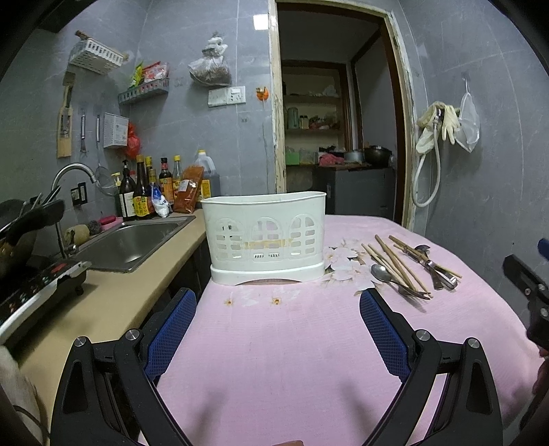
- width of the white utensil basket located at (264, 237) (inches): 6.9
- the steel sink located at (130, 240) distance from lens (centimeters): 68.6
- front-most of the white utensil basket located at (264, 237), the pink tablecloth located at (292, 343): pink tablecloth
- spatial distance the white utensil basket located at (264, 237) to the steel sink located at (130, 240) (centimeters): 68.0
